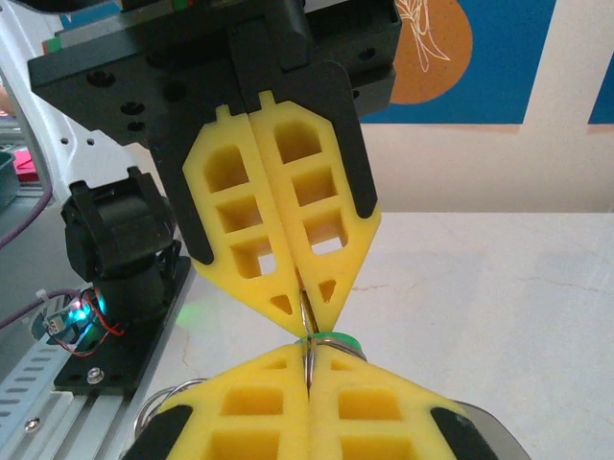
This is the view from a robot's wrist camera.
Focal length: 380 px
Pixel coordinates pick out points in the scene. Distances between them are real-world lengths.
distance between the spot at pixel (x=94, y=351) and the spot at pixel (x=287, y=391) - 34 cm
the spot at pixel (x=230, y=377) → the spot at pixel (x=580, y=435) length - 33 cm
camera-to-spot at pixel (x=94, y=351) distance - 34 cm
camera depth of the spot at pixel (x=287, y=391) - 7 cm
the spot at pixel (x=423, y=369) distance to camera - 34 cm
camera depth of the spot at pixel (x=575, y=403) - 31 cm
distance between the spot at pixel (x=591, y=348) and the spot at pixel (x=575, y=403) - 8 cm
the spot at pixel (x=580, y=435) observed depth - 28 cm
